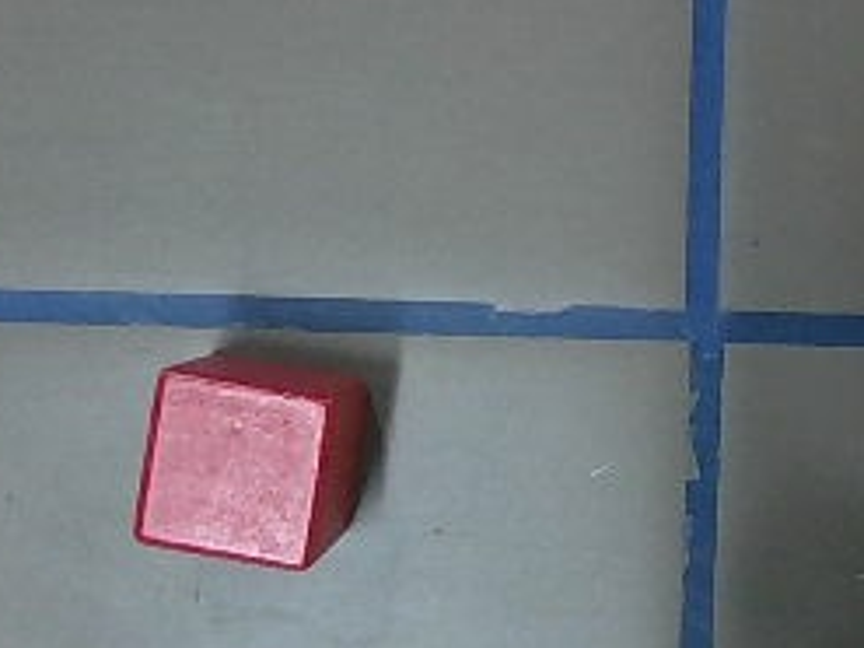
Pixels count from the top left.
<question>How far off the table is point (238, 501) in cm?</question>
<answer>5.0</answer>
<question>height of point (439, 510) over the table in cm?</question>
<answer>0.0</answer>
